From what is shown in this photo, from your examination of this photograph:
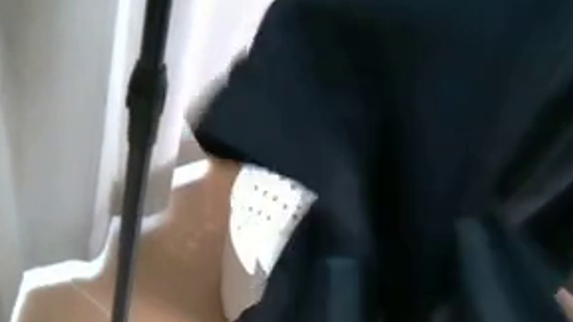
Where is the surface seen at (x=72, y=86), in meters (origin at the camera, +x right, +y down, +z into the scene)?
(-0.291, -0.100, 0.933)

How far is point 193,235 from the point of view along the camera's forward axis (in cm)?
146.3

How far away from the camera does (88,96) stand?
3.164 ft

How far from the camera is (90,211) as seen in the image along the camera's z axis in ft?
3.890

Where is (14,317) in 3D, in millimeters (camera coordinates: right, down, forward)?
(-501, 292, 1218)

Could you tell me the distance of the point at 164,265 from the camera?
1.394 metres

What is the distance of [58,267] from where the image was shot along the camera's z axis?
4.194 ft

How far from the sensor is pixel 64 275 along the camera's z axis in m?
1.294

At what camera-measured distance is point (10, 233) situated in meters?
1.075

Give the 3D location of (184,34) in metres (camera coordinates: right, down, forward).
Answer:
(-0.158, -0.196, 1.061)

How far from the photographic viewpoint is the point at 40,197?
1087mm

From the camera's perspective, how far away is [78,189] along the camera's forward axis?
1.122 m
